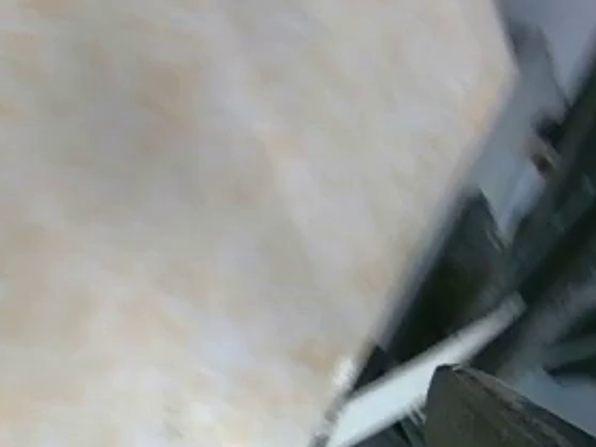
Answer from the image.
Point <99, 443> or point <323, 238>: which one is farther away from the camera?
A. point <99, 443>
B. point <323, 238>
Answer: B.
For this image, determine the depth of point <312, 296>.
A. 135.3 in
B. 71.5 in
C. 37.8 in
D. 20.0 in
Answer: D.
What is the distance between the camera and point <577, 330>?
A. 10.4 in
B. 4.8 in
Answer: A.
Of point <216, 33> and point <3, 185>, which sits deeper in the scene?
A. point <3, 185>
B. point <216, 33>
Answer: B.
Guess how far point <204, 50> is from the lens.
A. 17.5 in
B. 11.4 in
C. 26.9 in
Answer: A.
